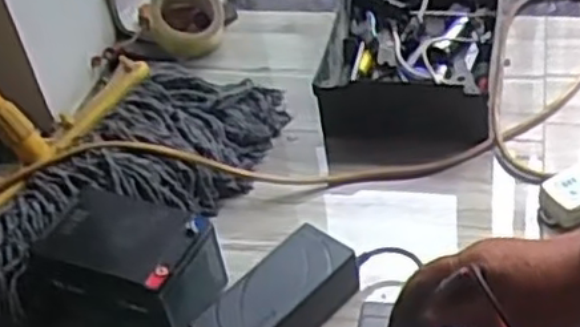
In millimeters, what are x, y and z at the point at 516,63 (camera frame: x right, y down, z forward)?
(308, -137, 1154)

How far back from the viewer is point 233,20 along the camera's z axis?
1.332 metres

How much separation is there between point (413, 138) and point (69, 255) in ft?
1.377

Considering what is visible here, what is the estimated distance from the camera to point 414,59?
3.741 ft

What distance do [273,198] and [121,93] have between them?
0.231 m

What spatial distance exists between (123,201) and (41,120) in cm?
25.5

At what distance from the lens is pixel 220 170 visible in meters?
1.002

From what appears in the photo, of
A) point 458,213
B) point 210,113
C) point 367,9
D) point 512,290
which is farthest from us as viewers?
point 367,9

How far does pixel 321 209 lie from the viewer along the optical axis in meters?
0.999

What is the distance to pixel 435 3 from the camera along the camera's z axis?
120.4 centimetres

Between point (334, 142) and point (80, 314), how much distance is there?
1.169ft

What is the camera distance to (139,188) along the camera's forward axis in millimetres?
962

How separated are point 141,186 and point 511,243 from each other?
54.5 centimetres

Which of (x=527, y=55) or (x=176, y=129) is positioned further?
(x=527, y=55)

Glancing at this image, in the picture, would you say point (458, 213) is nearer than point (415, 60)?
Yes

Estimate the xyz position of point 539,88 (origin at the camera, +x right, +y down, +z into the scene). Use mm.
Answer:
(324, -98, 1100)

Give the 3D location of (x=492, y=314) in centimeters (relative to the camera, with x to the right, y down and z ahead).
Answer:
(11.8, 8.8, 49.5)

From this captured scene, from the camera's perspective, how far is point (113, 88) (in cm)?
108.5

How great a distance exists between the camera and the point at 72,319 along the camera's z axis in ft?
2.930

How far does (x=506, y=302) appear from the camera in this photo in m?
0.485

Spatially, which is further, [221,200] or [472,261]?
[221,200]

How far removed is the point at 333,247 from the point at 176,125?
0.934 ft

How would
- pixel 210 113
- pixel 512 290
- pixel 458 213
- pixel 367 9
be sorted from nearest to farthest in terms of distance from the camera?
pixel 512 290
pixel 458 213
pixel 210 113
pixel 367 9
